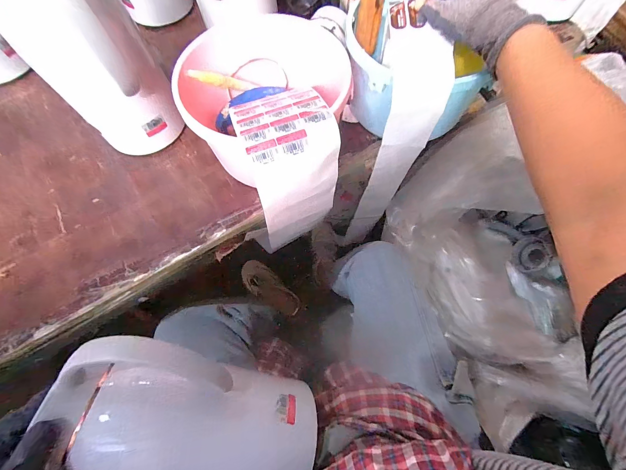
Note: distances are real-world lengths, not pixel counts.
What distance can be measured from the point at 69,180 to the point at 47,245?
0.378 ft

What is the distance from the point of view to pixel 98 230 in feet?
1.403

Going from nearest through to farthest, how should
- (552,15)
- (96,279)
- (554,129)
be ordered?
(554,129) → (96,279) → (552,15)

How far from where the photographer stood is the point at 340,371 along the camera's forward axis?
48.8 cm

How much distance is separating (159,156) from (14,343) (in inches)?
12.85

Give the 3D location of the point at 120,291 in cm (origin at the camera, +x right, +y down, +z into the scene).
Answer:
(-26.9, 7.9, 39.2)

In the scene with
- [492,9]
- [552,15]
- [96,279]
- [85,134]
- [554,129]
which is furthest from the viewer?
[552,15]

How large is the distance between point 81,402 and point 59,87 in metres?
0.379

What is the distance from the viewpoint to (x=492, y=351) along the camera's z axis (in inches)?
24.36

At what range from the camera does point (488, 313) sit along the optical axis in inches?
25.58

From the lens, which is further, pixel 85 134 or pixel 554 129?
pixel 85 134

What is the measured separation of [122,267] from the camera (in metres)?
0.403

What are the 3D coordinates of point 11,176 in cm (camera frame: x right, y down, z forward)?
(-49.7, -9.7, 46.3)

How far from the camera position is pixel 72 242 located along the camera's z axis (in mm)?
420

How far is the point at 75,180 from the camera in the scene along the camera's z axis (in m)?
0.463

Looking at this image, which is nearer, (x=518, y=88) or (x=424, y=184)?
(x=518, y=88)

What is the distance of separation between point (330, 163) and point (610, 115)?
255mm

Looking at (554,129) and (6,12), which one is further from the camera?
(6,12)

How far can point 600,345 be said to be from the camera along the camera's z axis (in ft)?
0.605

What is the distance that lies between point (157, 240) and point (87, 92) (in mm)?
217

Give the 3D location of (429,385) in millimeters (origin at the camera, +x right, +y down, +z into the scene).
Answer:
(179, 230, 429)

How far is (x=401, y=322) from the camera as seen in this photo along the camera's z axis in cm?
48.8

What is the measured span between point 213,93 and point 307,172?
0.225 metres
